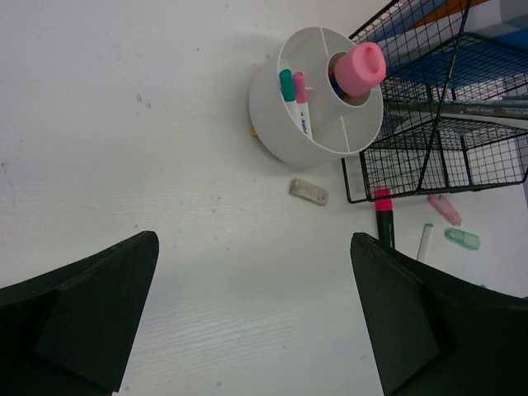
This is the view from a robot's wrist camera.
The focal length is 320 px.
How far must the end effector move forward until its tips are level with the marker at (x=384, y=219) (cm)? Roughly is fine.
20 cm
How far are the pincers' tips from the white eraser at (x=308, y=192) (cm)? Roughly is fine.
28 cm
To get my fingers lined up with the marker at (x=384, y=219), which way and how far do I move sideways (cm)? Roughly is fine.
18 cm right
